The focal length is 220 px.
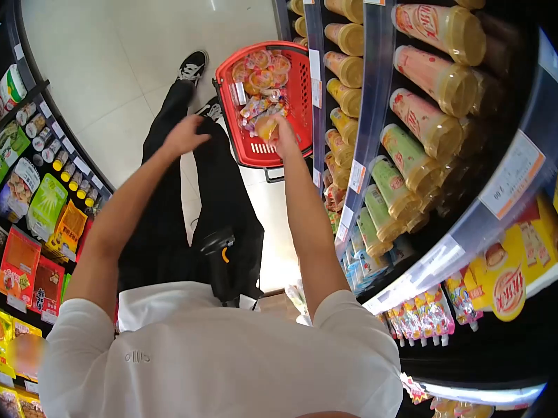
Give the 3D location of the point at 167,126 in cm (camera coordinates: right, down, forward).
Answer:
(-34.3, -25.9, 56.3)

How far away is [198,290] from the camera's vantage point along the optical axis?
0.39 m

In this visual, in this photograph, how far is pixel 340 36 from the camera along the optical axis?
33.1 cm

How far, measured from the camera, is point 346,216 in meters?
0.64

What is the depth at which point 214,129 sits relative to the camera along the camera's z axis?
78.1 cm

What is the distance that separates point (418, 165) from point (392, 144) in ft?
0.24

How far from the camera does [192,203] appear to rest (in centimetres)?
88.1

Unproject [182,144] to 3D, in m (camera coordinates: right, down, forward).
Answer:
(-0.202, -0.137, 0.407)

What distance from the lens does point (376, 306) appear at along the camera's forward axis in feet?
1.57

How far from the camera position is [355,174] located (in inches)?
19.44

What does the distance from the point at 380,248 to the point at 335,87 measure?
0.45 metres

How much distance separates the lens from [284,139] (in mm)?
513

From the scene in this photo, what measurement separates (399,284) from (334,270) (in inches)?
6.63

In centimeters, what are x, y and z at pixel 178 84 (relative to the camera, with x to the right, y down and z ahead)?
(-36.3, -46.3, 63.2)

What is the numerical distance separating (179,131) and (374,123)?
410 millimetres

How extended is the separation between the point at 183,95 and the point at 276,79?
35.6 cm

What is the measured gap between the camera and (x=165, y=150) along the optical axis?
385 mm
